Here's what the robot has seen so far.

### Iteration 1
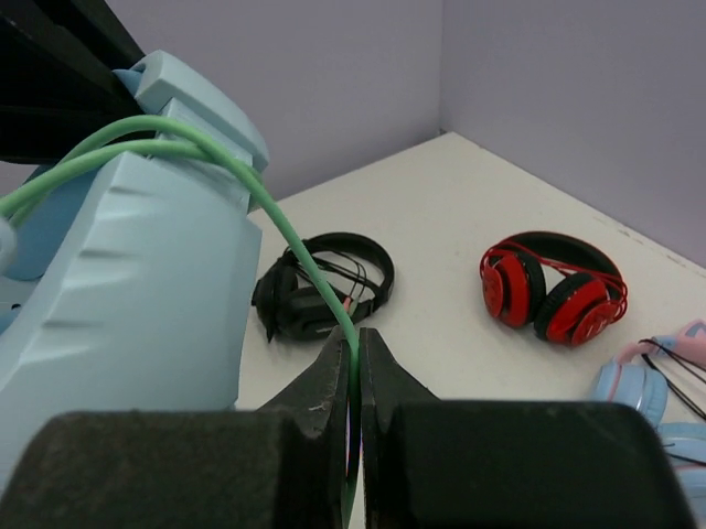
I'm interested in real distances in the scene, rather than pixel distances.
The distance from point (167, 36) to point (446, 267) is fifty-one centimetres.
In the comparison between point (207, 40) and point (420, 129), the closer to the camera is point (207, 40).
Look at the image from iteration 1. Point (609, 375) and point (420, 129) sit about sixty-seven centimetres from each other.
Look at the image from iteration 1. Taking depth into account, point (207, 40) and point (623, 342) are sixty-nine centimetres apart.

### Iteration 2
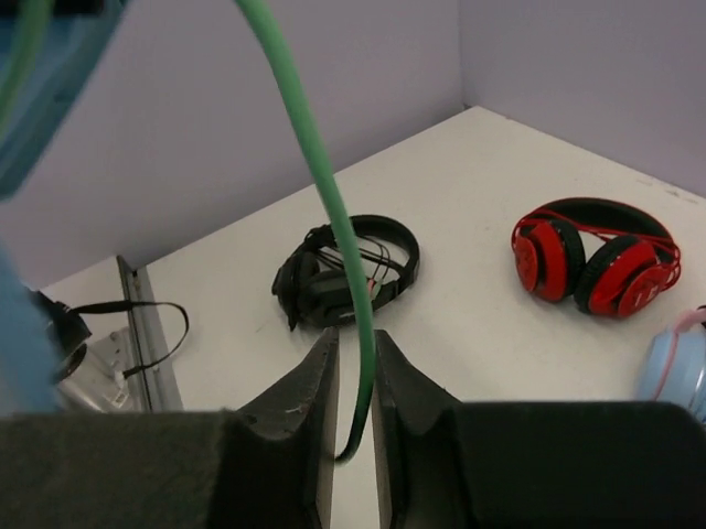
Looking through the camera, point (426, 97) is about eighty-six centimetres away.

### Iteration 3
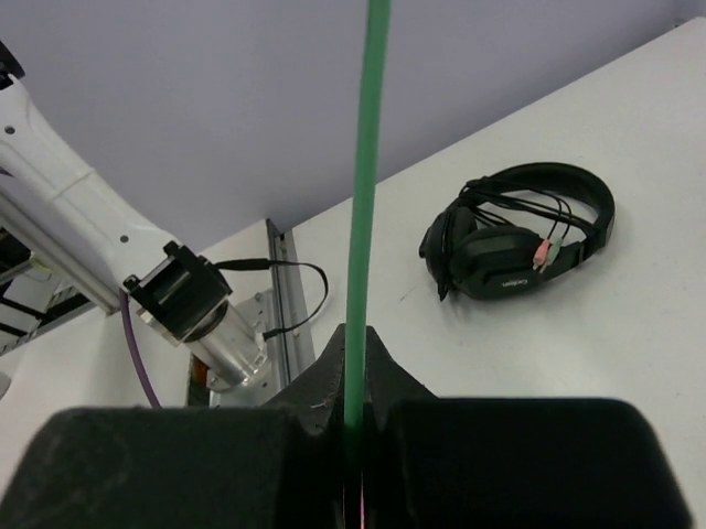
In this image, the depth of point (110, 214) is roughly thirty-eight centimetres.
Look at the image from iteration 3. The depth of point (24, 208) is sixty-two centimetres.
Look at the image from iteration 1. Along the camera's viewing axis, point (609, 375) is forty centimetres out.
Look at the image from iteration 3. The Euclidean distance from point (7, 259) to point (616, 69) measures one hundred forty-nine centimetres.
